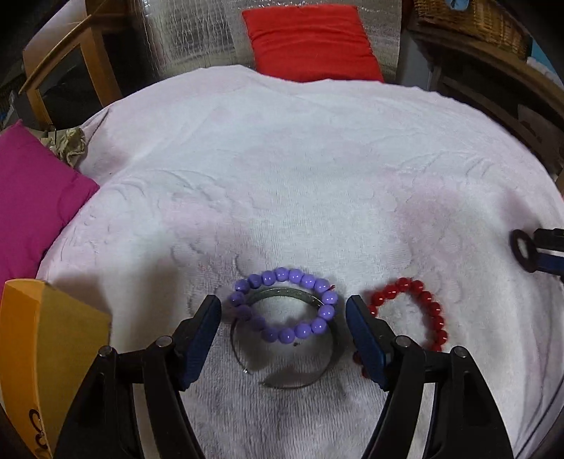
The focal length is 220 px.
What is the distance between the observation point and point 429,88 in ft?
2.209

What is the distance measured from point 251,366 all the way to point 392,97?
1.493 ft

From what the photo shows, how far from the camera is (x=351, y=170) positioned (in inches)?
6.71

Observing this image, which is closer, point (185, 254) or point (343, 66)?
point (185, 254)

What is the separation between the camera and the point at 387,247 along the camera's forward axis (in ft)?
0.431

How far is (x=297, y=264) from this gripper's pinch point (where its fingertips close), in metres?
0.024

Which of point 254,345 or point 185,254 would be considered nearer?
point 254,345

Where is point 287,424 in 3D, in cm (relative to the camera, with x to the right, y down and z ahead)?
(0.3, 9.2, 8.1)

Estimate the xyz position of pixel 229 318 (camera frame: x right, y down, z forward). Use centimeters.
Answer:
(-3.0, 4.4, 11.8)

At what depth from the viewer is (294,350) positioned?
0.106 metres

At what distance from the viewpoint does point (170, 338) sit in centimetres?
7.3

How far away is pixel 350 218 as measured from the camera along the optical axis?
0.476 feet

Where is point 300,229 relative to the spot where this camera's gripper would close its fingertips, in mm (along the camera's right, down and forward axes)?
(13, -44, 16)

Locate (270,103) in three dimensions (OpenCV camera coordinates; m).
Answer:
(-0.016, -0.207, 0.276)

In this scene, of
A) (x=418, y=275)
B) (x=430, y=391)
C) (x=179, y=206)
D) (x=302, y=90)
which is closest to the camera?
(x=430, y=391)

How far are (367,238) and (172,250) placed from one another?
139 mm

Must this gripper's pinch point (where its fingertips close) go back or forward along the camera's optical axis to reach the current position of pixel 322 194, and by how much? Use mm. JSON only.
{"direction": "forward", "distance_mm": 29}

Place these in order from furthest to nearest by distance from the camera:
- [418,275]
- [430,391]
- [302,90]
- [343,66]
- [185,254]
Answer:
[343,66] → [302,90] → [185,254] → [418,275] → [430,391]

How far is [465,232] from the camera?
0.126 meters

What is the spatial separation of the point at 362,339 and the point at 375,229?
0.263ft

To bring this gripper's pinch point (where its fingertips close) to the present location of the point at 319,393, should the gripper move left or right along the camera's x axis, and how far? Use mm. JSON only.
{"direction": "right", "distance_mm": 20}

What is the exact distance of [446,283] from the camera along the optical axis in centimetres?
11.0

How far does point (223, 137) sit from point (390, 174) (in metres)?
0.204

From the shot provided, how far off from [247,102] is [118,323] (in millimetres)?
334

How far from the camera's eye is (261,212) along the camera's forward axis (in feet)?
0.516

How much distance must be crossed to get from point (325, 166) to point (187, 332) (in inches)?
6.43

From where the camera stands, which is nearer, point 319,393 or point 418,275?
point 319,393
